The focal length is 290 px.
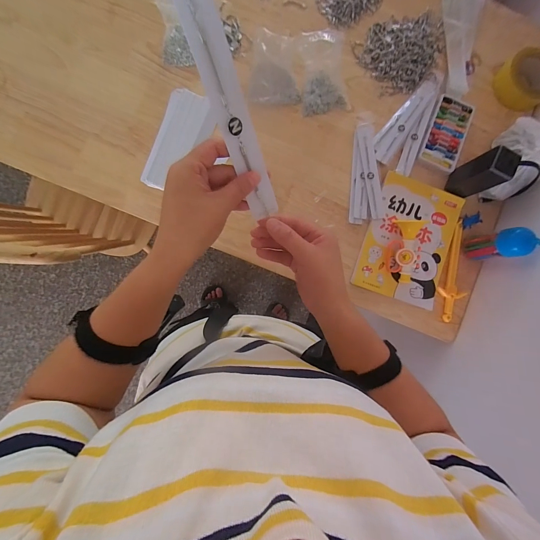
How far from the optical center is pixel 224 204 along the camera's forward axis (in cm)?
26.9

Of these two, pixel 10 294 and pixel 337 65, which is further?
pixel 10 294

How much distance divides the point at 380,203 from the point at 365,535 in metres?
0.571

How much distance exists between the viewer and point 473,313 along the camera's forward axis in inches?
23.50

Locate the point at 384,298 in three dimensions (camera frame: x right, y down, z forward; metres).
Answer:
(0.245, 0.061, 0.619)

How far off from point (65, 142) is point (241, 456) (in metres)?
0.652

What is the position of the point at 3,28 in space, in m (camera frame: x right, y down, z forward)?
(-0.520, -0.470, 0.565)

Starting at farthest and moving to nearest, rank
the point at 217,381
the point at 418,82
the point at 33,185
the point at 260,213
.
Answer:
the point at 33,185
the point at 418,82
the point at 260,213
the point at 217,381

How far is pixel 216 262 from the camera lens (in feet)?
4.200

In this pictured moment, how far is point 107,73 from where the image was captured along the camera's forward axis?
0.591m

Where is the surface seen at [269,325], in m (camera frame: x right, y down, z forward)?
(0.000, 0.090, 0.469)

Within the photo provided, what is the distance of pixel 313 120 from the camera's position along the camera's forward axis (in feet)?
2.045

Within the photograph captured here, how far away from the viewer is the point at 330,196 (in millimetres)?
627

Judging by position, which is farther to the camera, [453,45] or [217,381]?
[453,45]

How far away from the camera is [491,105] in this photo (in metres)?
0.679

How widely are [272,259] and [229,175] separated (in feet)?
0.363

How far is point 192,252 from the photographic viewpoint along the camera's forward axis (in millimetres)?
263

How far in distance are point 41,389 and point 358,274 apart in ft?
1.758

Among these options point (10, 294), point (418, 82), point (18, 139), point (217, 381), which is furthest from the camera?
point (10, 294)

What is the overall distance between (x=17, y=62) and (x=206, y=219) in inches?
25.33

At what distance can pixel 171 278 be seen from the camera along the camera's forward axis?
0.870 feet

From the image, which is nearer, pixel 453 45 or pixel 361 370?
pixel 361 370

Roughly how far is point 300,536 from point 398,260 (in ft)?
1.786
